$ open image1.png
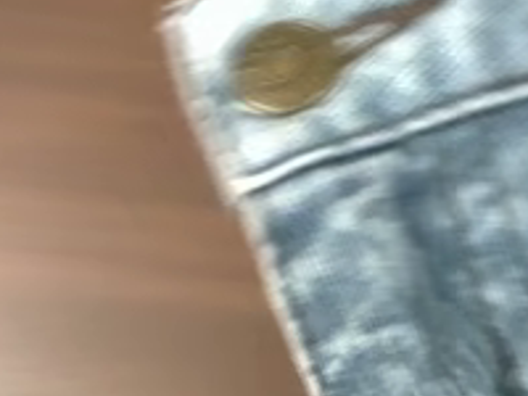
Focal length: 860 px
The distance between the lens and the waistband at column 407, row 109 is 32.9 cm.
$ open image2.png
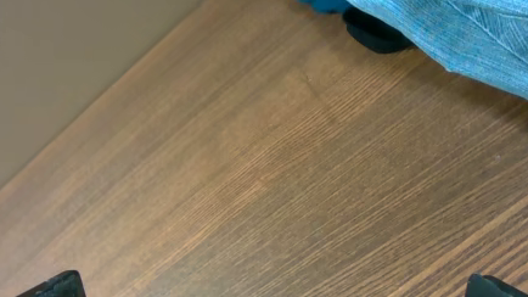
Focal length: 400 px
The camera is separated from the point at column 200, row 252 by 30.7 cm.
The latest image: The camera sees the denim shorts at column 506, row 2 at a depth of 18.1 cm.
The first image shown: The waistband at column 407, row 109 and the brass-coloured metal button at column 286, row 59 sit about 5.4 cm from each other.
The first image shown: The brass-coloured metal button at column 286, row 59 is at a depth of 35.1 cm.
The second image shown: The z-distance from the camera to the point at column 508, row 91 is 20.9 cm.
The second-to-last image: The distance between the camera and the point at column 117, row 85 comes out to 36.6 cm.
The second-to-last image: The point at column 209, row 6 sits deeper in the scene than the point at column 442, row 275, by 7.0 cm.
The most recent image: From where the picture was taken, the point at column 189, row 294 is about 29.0 cm away.
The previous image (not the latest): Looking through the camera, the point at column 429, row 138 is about 32.1 cm away.
